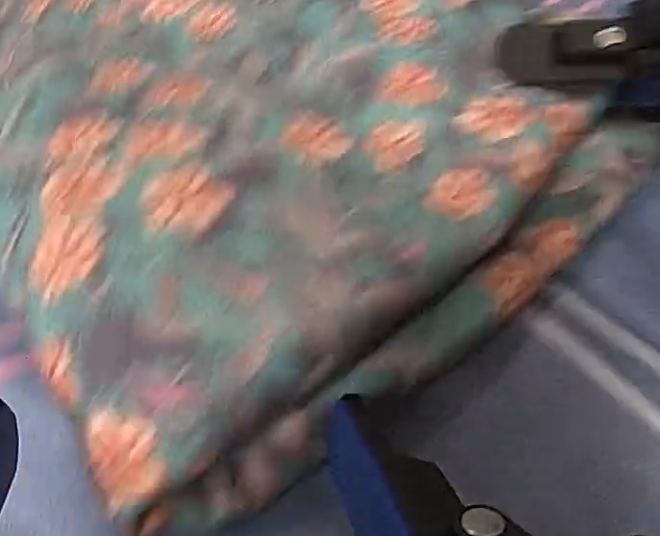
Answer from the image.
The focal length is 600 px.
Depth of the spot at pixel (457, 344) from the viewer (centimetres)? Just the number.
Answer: 14.2
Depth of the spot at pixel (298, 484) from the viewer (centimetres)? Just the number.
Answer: 13.4
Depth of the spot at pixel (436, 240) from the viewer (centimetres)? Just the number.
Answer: 13.5
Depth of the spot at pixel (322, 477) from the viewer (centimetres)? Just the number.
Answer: 13.6
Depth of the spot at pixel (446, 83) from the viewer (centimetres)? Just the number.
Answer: 16.2
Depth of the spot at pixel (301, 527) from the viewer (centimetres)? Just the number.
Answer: 12.9
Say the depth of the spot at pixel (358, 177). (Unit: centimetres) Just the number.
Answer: 14.6
